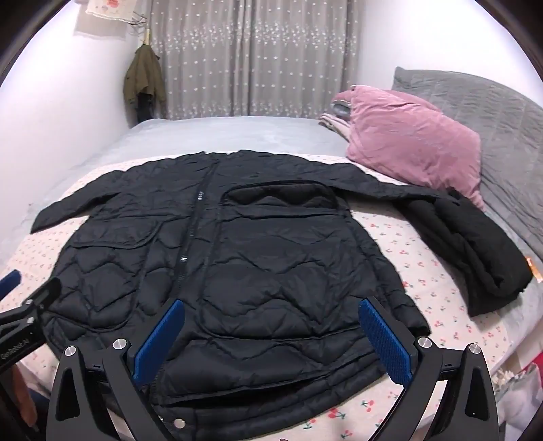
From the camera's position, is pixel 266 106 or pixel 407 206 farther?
pixel 266 106

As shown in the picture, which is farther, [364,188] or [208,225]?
[364,188]

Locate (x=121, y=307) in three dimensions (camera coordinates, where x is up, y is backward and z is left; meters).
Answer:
(-0.099, -0.219, 0.205)

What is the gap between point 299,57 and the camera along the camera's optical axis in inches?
74.34

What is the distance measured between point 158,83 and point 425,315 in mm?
2798

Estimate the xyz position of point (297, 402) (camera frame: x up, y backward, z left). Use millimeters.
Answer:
(-168, -157, -27)

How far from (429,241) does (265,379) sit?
17.09 inches

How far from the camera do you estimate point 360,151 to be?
68.5 cm

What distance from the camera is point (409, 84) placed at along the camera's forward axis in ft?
3.500

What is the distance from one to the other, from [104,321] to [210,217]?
25.3 centimetres

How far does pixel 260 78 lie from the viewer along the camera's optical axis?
2.063 meters

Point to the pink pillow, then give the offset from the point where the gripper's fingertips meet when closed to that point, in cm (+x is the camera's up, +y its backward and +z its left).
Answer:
[414, 146], offset (36.0, -44.7, -52.2)

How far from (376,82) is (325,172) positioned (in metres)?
2.103

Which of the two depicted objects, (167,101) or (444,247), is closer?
(444,247)

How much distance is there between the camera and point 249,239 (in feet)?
1.055

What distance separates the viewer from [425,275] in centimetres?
29.6

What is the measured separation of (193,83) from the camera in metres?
1.935

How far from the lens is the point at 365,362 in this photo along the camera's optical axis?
17.8cm
